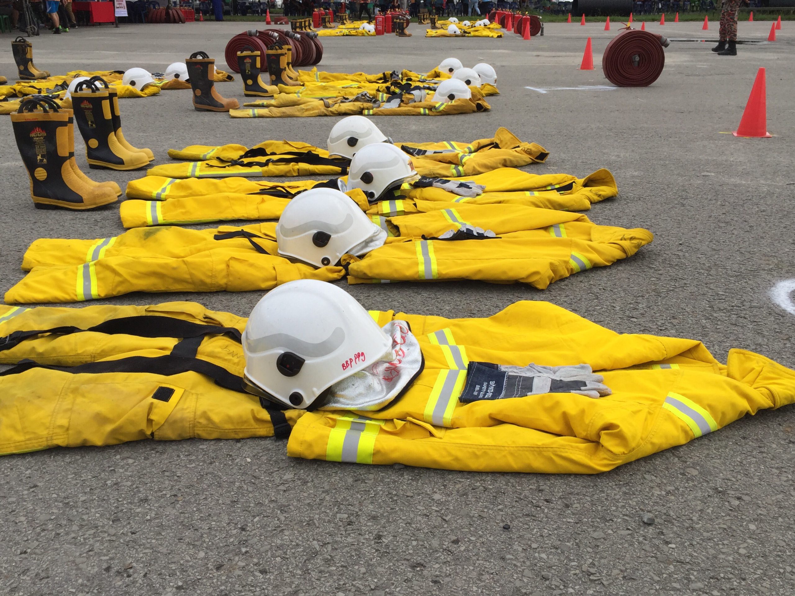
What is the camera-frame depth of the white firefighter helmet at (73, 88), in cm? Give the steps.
Edges: (85, 76), (63, 99)
True size across the view ~ 37.1 cm
Size in pixels = sqrt((85 - 63)**2 + (99 - 76)**2) = 32 px
Focal length ~ 690 px
Distance = focal length * true size / size in pixels = 690 * 37.1 / 32 = 800.0 cm
